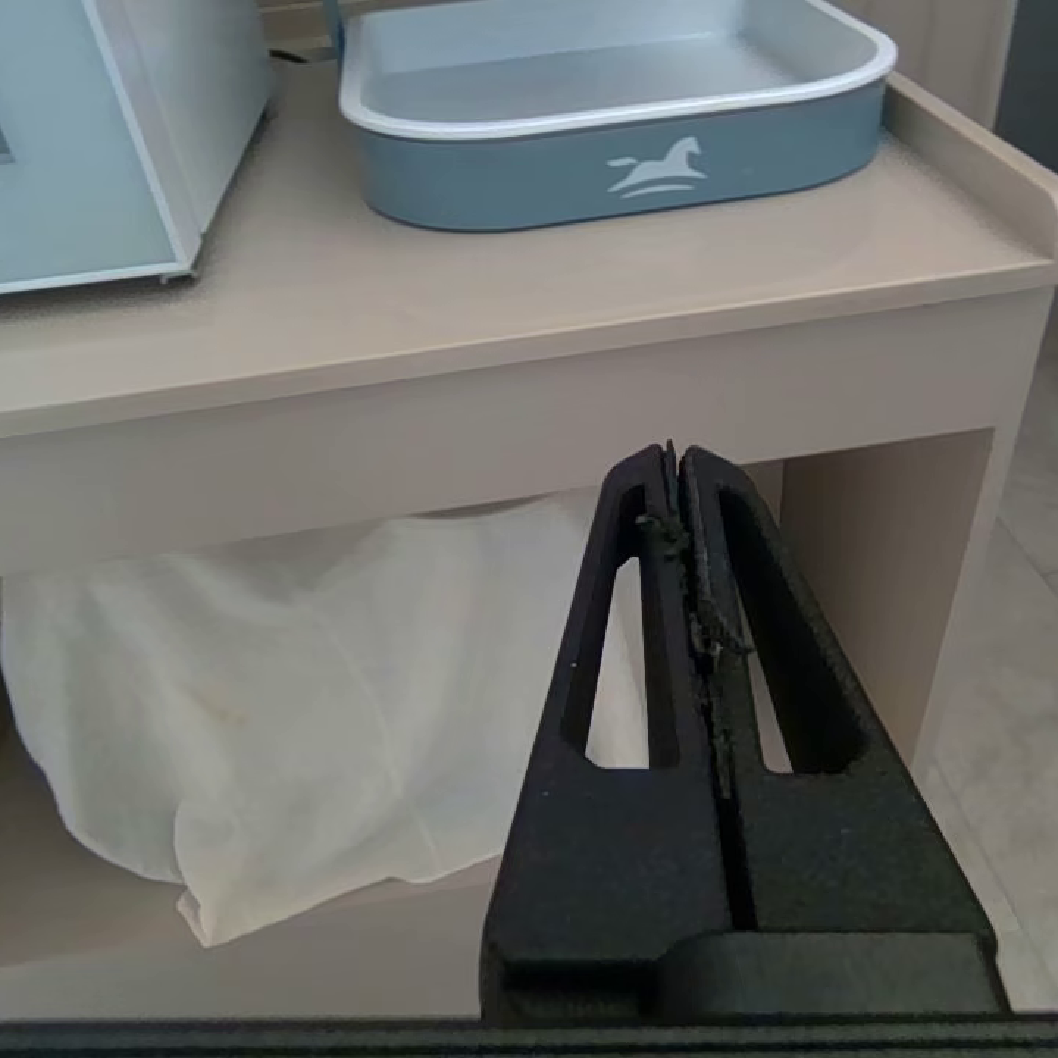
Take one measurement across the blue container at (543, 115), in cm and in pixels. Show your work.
Physical size ~ 31.5 cm
Opposite edges: (346, 115), (880, 115)
Size in pixels = 880 - 346 = 534 px
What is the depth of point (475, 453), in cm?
50.7
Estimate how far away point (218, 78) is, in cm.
59.5
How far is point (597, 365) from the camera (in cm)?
48.0
